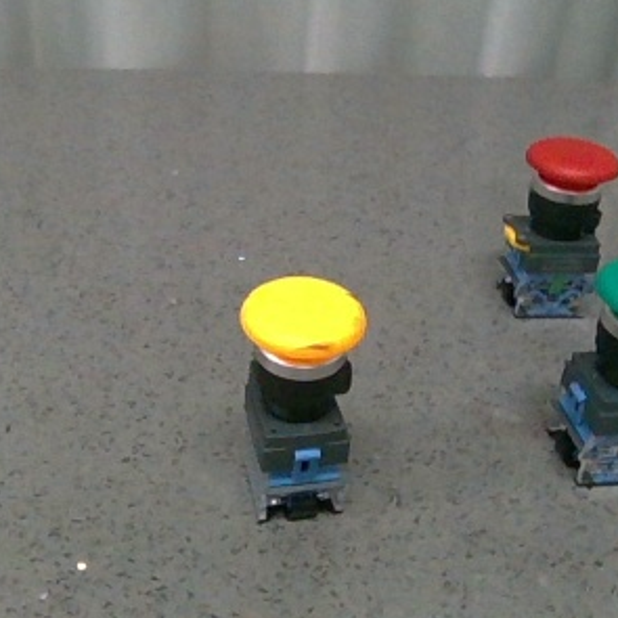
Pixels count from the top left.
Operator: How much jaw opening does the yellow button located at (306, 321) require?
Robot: It's about 37 millimeters across.
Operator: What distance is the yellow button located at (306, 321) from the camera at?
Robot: Depth: 252 millimeters.
